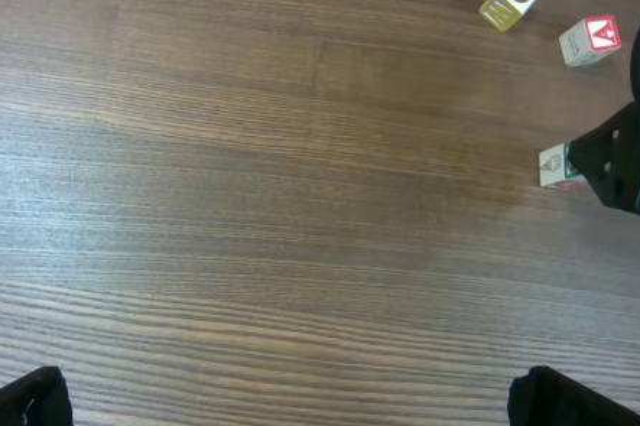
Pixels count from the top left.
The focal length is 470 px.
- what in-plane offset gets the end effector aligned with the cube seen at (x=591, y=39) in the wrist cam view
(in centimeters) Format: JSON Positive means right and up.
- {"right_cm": 24.6, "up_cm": 4.1}
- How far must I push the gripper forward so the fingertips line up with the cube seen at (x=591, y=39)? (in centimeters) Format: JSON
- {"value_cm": 35.0}
